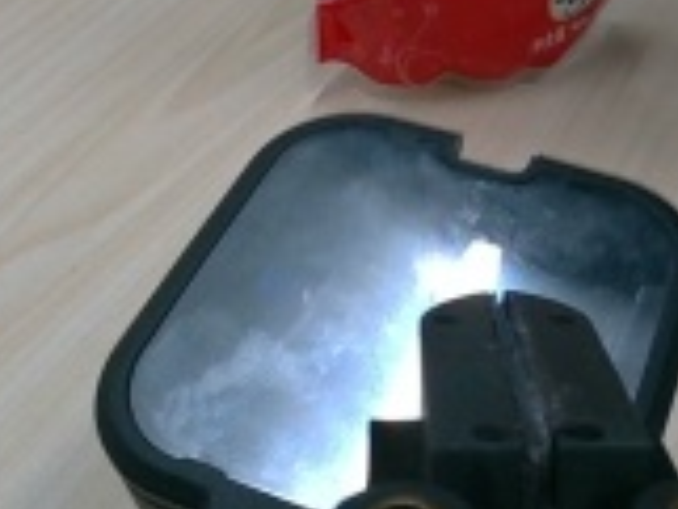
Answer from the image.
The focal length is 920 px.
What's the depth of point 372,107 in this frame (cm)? 30.3cm
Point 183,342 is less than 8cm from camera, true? no
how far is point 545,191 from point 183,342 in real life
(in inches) 2.3in
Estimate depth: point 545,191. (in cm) 13.8cm
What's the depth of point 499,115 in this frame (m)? 0.298m
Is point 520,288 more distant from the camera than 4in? yes
